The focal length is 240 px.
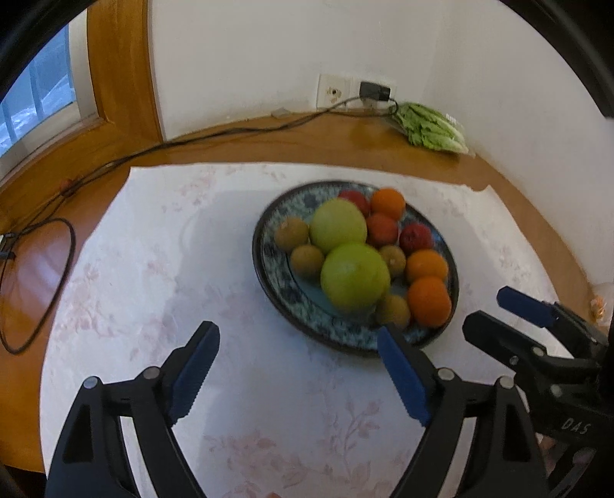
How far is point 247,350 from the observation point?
0.458ft

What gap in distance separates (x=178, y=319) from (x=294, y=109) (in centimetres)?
47.2

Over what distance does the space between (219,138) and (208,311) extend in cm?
31.5

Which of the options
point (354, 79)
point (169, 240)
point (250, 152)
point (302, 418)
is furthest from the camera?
point (354, 79)

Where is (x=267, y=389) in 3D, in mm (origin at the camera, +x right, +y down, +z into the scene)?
(-17, 77, 126)

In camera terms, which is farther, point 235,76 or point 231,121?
point 231,121

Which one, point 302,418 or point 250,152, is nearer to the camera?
point 302,418

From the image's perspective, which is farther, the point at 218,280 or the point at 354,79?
the point at 354,79

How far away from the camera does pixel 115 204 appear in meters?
0.219

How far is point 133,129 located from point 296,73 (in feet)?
1.072

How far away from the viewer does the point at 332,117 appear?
0.438 m

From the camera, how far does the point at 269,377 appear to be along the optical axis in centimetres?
13.1

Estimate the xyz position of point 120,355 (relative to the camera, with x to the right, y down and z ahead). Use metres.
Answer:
(-0.124, 0.066, 0.121)

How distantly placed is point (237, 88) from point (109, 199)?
0.966 ft

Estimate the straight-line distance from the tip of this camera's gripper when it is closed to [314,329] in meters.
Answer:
0.015

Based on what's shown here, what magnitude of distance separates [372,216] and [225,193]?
0.496ft

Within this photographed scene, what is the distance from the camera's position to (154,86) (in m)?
0.246

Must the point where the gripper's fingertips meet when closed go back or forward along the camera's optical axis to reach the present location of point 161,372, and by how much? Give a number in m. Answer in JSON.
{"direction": "back", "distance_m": 0.063}

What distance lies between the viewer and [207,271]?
0.172 meters

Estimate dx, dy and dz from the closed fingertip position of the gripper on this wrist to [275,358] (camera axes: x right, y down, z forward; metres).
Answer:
(-0.013, 0.026, 0.008)

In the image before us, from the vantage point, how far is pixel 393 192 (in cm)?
19.4

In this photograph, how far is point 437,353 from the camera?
146 mm

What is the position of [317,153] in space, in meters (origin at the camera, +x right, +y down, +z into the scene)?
(0.031, -0.159, 0.320)

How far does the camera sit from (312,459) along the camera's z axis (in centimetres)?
10.0

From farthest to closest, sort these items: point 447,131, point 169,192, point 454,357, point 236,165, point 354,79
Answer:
point 354,79 → point 447,131 → point 236,165 → point 169,192 → point 454,357

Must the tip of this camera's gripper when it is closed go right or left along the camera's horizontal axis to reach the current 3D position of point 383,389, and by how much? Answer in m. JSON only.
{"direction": "right", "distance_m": 0.057}

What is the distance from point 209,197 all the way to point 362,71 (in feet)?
1.640
